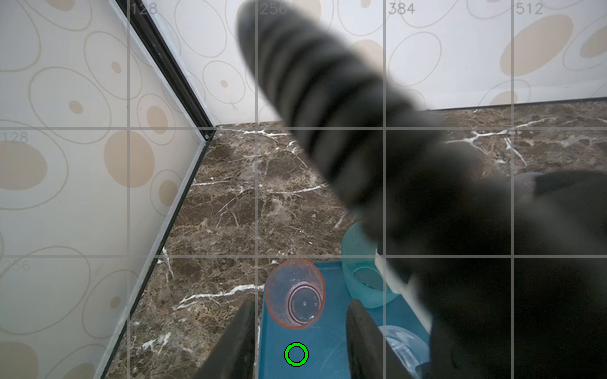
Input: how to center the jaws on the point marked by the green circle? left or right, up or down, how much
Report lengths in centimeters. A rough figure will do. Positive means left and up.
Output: [1, -23]
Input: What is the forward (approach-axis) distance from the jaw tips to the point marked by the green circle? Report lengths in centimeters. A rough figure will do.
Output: 10
